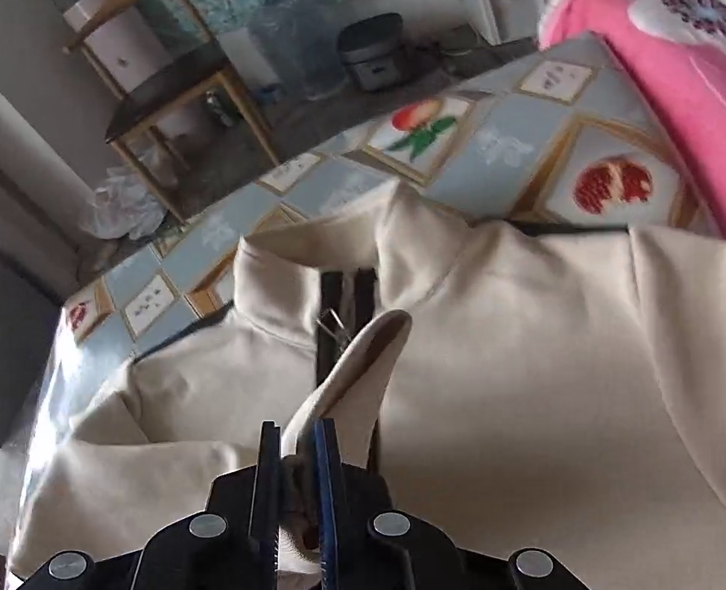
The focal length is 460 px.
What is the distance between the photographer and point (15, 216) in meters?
1.171

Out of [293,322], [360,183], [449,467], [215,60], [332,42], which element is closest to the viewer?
[449,467]

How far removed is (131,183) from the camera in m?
1.313

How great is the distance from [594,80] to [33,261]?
151.5 centimetres

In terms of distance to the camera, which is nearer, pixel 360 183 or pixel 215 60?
pixel 360 183

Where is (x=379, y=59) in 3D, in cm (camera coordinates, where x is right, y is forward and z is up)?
(6.9, 126.5, 71.6)

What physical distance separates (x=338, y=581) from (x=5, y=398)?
59.61 inches

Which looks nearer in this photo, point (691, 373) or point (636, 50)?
point (691, 373)

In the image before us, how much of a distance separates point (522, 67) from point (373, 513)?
41.5 cm

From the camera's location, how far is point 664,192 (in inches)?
9.49

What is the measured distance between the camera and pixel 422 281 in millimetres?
280

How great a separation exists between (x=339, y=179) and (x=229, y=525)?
0.364 metres

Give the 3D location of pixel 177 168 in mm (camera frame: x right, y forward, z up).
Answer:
(-635, 1457, 451)

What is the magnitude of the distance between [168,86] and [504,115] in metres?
1.062

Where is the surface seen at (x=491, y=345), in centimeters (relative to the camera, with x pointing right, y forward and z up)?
(7.1, 24.5, -2.7)

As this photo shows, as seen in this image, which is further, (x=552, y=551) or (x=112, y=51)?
(x=112, y=51)

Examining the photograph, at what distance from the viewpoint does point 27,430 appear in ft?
3.434

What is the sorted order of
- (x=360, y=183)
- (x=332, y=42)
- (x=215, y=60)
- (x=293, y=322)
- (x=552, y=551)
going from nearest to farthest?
1. (x=552, y=551)
2. (x=293, y=322)
3. (x=360, y=183)
4. (x=215, y=60)
5. (x=332, y=42)

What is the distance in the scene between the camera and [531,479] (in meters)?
0.196

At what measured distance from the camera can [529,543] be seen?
17.9cm

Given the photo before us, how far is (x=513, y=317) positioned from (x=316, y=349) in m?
0.124

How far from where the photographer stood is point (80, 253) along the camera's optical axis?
4.764 ft

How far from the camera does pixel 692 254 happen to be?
7.82 inches
